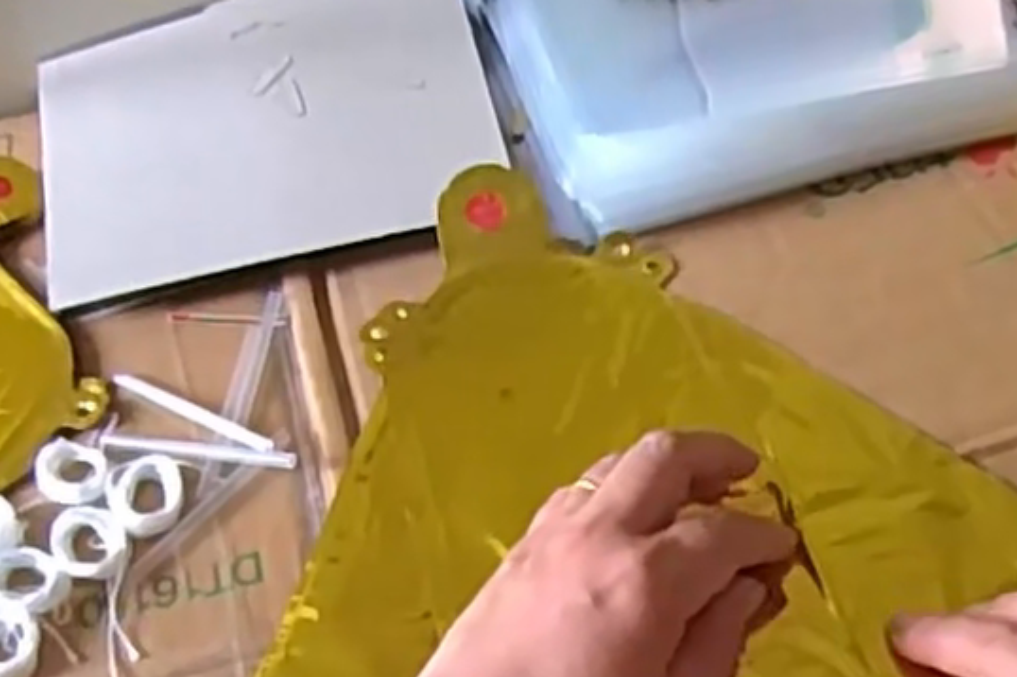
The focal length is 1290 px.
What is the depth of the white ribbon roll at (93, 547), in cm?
44.8
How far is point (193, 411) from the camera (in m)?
0.483
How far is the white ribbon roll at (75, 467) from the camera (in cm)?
46.9
